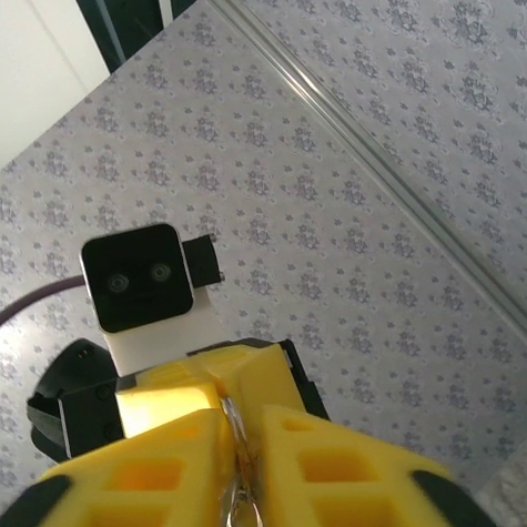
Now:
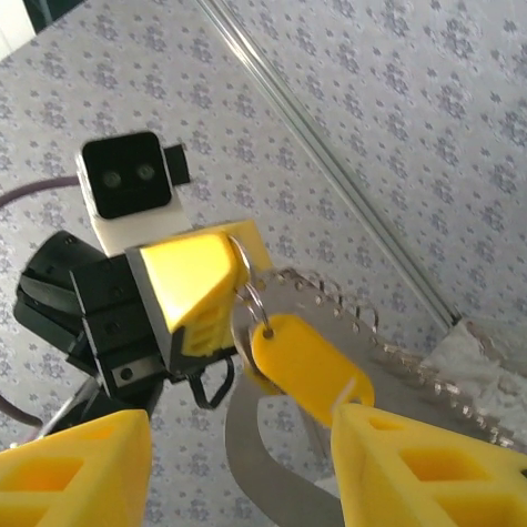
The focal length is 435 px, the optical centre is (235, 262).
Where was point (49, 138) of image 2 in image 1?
[103, 191]
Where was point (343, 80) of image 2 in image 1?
[411, 101]
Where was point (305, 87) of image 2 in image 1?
[369, 113]
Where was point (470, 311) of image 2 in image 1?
out of view
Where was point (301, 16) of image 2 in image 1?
[356, 37]
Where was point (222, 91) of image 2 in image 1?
[278, 127]
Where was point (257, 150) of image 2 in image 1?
[320, 186]
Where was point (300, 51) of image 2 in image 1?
[359, 75]
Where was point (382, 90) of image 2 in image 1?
[459, 108]
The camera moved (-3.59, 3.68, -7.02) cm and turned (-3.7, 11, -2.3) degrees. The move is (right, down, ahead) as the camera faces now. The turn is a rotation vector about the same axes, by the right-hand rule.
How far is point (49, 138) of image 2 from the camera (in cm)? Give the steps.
Match in image 1: (103, 191)
Lens distortion: small
Without the rotation = (103, 191) rotated by (3.7, -11, 2.3) degrees = (6, 147)
Parallax in x = 6 - 49 = -43 px
Pixels from centre = 6 - 235 = -229 px
Depth = (focal length * move right - pixels from centre * move ahead) / parallax = (435 * (-3.59) - (-229) * (-7.02)) / (-43) = (-1561.65 - 1607.58) / (-43) = -3169.23 / (-43) = 73.7 cm
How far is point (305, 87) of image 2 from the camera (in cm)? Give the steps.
Match in image 1: (369, 113)
Lens distortion: small
Without the rotation = (369, 113) rotated by (3.7, -11, 2.3) degrees = (290, 91)
Parallax in x = 290 - 305 = -15 px
Pixels from centre = 290 - 235 = 55 px
Depth = (focal length * move right - pixels from centre * move ahead) / parallax = (435 * (-3.59) - 55 * (-7.02)) / (-15) = (-1561.65 - (-386.1)) / (-15) = -1175.55 / (-15) = 78.4 cm
